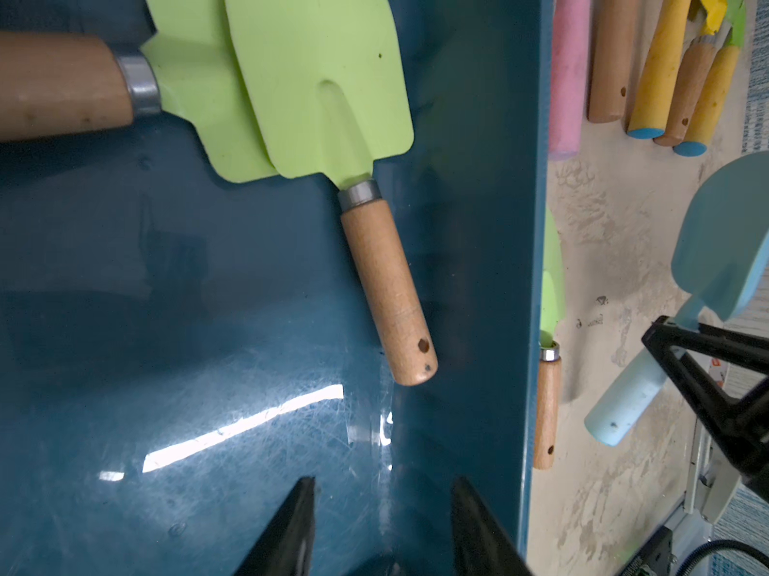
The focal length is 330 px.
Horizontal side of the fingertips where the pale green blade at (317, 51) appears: left
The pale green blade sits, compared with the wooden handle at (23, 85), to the right in the photo.
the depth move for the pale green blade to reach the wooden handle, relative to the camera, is closer
